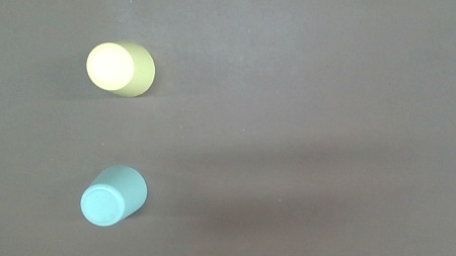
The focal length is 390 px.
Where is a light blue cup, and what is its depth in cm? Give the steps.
Position in the image: (116, 194)
Edges: (98, 175), (127, 216)
Apparent span = sqrt((127 - 98)**2 + (216 - 175)**2) = 50 px
True span ~ 6.8 cm
Distance = focal length * true span / apparent span = 390 * 6.8 / 50 = 53.0 cm
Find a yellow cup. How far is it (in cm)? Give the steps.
Position in the image: (121, 68)
Edges: (120, 41), (120, 95)
Apparent span = 95 - 41 = 54 px
True span ~ 6.5 cm
Distance = focal length * true span / apparent span = 390 * 6.5 / 54 = 46.9 cm
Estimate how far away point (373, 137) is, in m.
0.576
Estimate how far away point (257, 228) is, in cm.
59.5
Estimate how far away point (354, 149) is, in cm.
57.8
